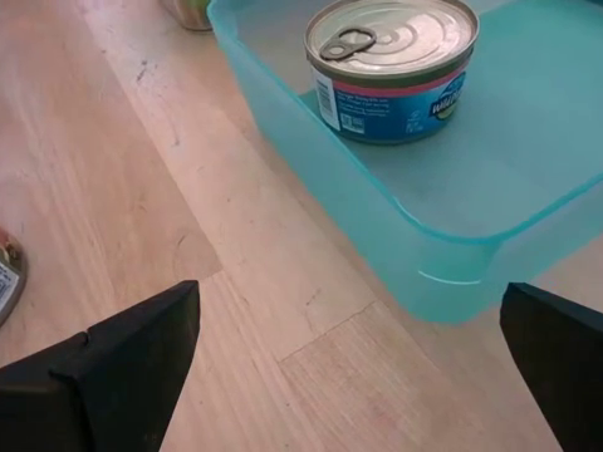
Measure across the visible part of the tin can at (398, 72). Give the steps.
Actual span ≈ 7.3 cm
Edge pixels: (313, 72), (465, 72)
Apparent span = 465 − 313 = 152 px
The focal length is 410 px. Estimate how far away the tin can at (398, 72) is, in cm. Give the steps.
Depth = focal length × actual span / apparent span = 410 × 7.3 / 152 = 19.7 cm
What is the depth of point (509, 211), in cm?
18.0
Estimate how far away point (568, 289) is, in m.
0.156
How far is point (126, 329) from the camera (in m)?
0.075
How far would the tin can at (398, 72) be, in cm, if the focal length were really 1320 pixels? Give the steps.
Depth = focal length × actual span / apparent span = 1320 × 7.3 / 152 = 63.4 cm
